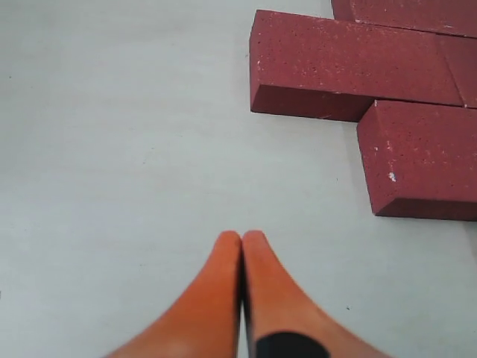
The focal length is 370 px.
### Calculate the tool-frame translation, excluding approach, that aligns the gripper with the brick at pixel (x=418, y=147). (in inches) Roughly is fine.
7 to the right and 2 down

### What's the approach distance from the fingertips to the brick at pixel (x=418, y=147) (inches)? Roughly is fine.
10

